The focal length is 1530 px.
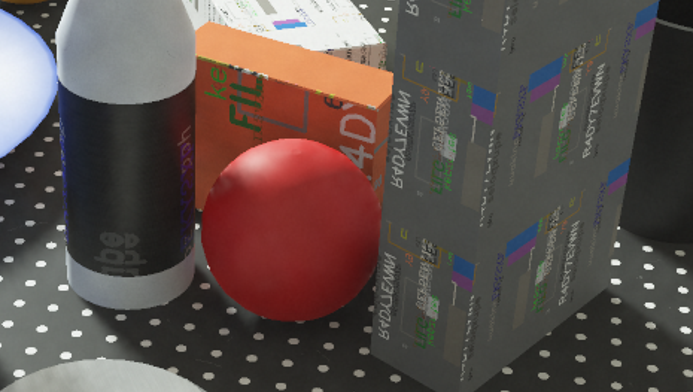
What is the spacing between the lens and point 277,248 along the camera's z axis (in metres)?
0.528

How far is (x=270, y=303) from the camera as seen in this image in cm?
54.0

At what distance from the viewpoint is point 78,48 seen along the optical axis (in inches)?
20.36

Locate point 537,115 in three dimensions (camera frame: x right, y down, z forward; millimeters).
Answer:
(61, -26, 495)

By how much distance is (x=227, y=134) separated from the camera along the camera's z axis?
602mm

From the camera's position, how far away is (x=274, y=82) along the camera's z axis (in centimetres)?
57.9

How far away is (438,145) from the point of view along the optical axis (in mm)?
492

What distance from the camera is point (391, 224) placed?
0.521m

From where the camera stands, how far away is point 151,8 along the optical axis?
20.24 inches

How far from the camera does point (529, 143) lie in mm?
499
